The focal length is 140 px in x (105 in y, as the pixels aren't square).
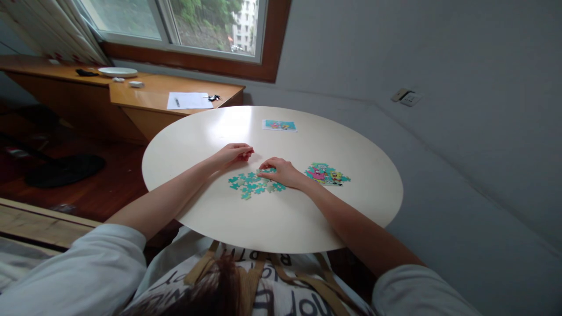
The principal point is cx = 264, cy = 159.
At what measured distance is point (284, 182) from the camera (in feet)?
1.02

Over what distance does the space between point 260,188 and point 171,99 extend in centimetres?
81.4

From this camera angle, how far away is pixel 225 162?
0.32m

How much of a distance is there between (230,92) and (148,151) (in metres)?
0.79

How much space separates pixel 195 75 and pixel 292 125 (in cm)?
106.5

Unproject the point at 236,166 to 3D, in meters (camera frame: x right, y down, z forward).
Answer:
(-0.075, 0.025, 0.374)

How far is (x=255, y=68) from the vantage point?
1.06m

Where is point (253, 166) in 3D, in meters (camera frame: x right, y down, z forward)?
(-0.029, 0.024, 0.382)

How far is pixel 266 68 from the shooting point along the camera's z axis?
1061 mm

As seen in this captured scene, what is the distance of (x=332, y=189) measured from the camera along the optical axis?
350mm

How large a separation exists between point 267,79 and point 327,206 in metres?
1.31

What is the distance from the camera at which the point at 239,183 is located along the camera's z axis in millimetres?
333

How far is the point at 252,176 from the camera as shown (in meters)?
0.35

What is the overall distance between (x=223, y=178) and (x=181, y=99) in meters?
0.73

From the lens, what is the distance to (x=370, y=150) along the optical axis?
55.3 cm

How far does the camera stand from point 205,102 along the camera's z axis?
2.513 feet

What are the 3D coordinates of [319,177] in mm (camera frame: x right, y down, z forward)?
(149, 64, 377)

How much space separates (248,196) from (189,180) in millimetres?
127
